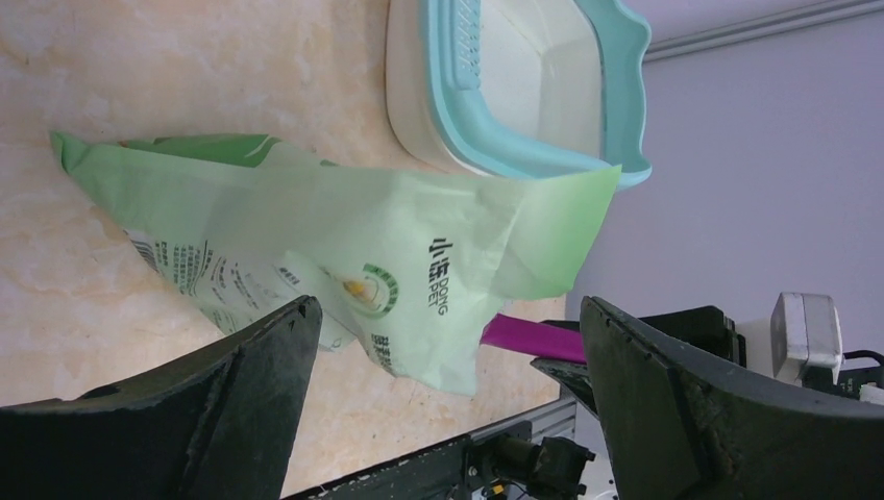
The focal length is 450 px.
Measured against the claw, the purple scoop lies right.
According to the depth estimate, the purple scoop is three hundred seven millimetres from the camera.
